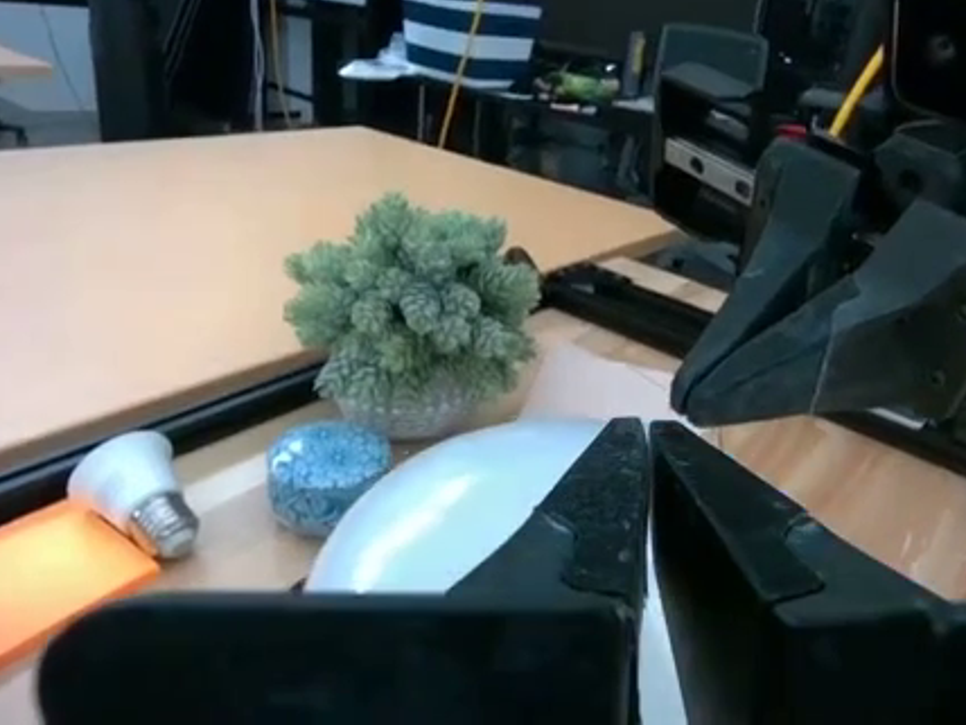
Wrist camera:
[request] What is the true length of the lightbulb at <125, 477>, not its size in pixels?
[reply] I'd say 0.061 meters.
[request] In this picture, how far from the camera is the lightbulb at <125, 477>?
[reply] The camera is 0.343 meters from the lightbulb at <125, 477>.
